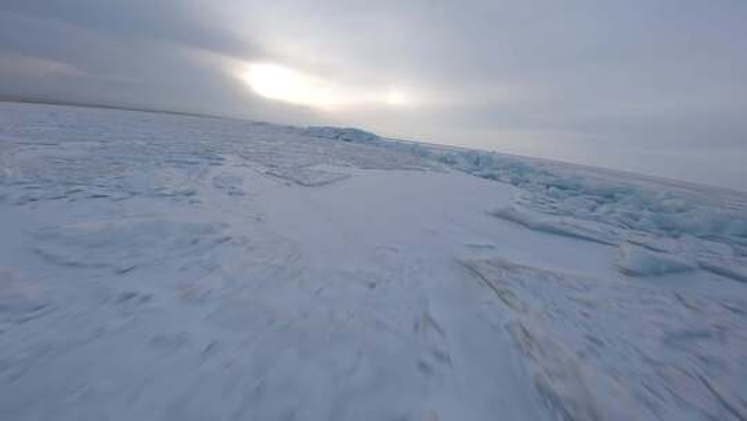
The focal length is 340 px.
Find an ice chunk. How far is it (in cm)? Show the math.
Pixel: (650, 261)
Endpoints: (619, 258), (697, 266)
Size in pixels = √((697 - 619)² + (266 - 258)²) = 78 px
Physical size ≈ 95.0 cm
Distance from the camera = focal length × physical size / size in pixels = 340 × 95.0 / 78 = 414.1 cm
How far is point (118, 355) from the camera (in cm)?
210.2
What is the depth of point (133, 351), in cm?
213.4
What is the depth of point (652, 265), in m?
3.975
